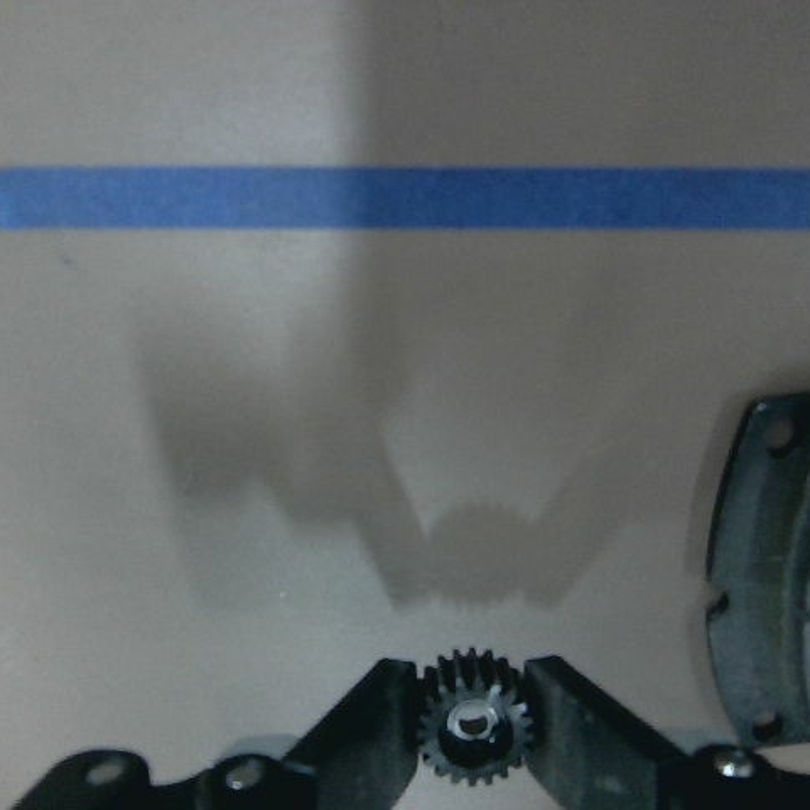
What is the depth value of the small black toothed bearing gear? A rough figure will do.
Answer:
6 inches
